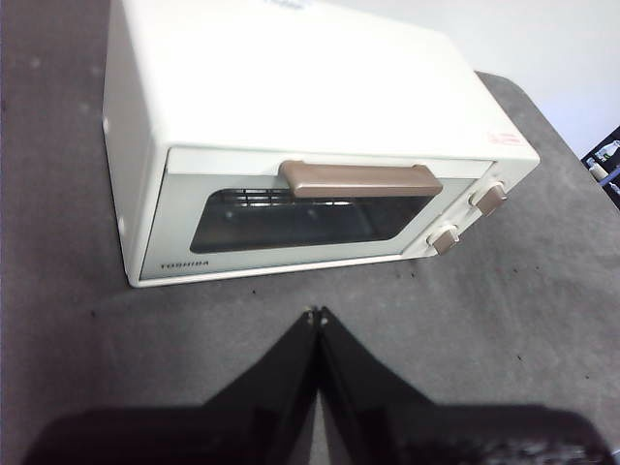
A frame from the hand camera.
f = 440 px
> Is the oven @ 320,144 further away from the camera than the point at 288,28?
no
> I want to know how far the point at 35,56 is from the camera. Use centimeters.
51.4 centimeters.
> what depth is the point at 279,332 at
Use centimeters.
The depth is 43.4 centimeters.
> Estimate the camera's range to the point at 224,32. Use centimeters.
Somewhere near 33.3 centimeters.
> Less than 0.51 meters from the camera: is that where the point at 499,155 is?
yes
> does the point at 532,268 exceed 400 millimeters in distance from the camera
yes
